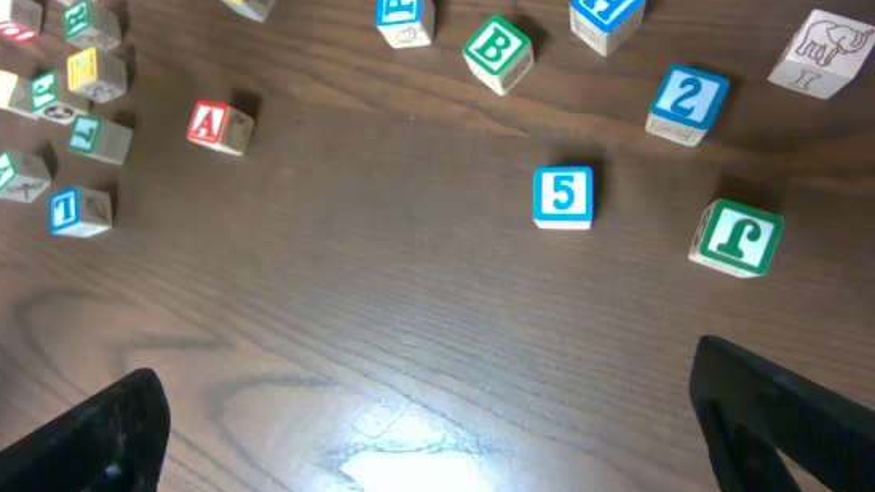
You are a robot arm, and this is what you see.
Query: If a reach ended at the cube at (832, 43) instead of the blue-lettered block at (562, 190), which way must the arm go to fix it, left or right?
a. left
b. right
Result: a
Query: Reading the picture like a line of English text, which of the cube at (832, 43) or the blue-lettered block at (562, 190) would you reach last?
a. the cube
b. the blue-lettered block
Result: a
